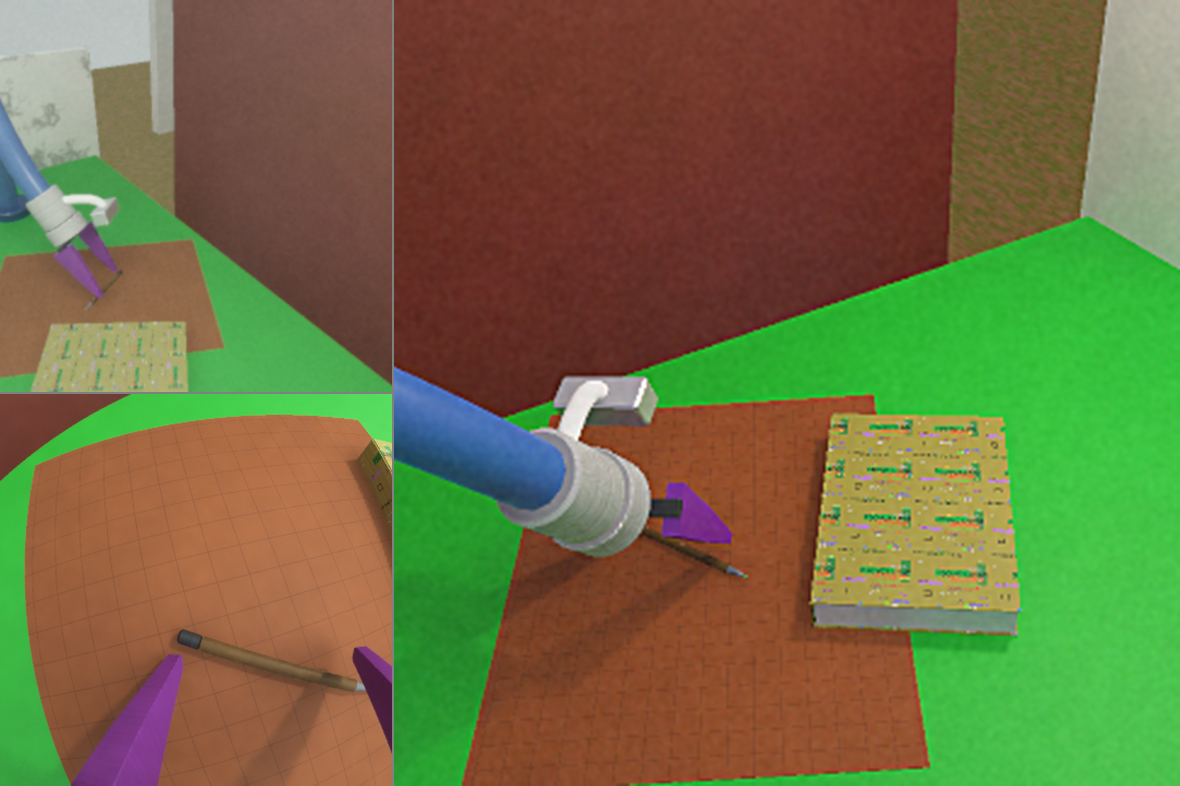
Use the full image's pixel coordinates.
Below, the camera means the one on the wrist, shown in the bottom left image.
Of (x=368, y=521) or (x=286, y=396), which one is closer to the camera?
(x=368, y=521)

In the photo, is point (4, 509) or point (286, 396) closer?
point (4, 509)

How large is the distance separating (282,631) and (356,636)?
0.142ft

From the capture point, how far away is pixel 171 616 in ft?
0.400

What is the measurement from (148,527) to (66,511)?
0.057 m

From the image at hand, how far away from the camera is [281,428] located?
15.8cm

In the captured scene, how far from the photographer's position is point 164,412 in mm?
165

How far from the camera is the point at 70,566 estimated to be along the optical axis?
0.428 feet

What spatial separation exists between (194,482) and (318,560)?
8.5cm

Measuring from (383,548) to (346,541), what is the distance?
3.0 cm

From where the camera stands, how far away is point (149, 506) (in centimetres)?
13.9

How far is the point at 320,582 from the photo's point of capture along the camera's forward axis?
0.125 metres

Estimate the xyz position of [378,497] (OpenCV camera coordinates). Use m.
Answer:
(0.125, -0.067, 0.139)

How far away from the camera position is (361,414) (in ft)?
0.567

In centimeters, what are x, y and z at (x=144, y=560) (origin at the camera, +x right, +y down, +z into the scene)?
(-2.7, -1.5, 13.0)

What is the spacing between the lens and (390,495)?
0.415 ft
